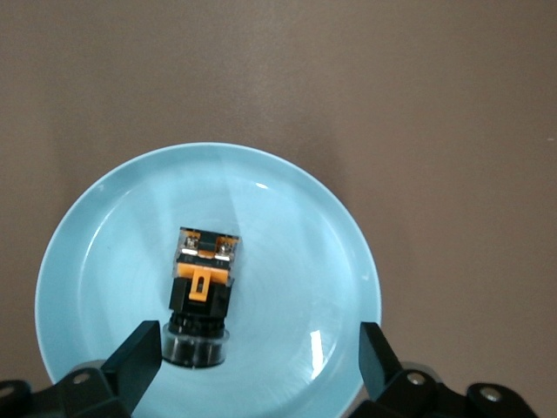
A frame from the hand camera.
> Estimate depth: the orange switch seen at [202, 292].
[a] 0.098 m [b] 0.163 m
[b]
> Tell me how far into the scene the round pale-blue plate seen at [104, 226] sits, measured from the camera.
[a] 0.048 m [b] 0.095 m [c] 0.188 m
[c]
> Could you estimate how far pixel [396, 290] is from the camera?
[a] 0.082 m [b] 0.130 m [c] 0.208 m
[c]
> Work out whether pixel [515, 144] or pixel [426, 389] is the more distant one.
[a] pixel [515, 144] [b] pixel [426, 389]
[a]
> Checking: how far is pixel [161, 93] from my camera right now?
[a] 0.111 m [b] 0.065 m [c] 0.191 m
[c]
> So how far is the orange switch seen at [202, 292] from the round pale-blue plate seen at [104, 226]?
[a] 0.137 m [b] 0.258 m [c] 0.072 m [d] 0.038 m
[c]
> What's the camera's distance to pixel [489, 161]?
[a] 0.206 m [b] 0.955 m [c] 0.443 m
[a]
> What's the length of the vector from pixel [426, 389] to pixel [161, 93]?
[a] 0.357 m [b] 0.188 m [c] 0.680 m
[b]
